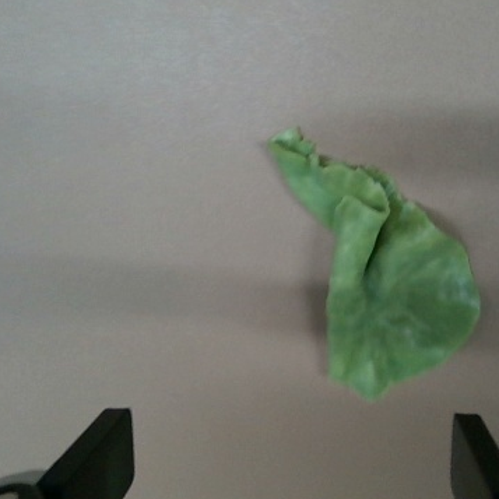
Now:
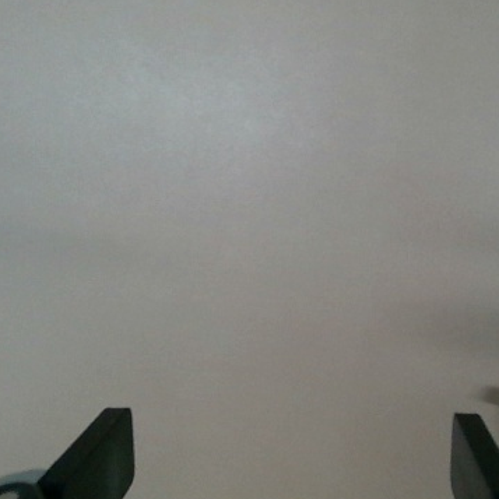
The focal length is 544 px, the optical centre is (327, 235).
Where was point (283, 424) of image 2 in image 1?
out of view
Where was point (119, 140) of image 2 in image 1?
[44, 62]
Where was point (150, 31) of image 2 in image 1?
out of view
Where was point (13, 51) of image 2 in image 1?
out of view
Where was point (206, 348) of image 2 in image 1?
[260, 427]
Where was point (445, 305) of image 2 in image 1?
out of view
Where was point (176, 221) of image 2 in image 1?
[180, 210]
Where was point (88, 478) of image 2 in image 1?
on the gripper
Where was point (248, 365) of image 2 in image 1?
[338, 447]
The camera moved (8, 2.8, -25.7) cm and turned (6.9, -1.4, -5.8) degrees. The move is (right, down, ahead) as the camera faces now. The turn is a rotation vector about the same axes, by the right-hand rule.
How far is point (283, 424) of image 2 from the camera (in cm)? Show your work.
Same point in image 1: out of view, so can't triangulate
Estimated depth ≈ 55.9 cm
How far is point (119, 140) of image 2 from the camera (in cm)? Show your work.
Same point in image 1: (44, 62)
Lens distortion: small
Without the rotation = (44, 62) rotated by (-6.9, 1.4, 5.8) degrees = (84, 108)
Shift in x = 84 - 119 = -35 px
Pixels from centre = 84 - 327 = -243 px
Depth = (focal length · move right - pixels from centre · move ahead) / shift = (544 · 8 - (-243) · (-25.7)) / (-35) = (4352 - 6245.1) / (-35) = -1893.1 / (-35) = 54.1 cm
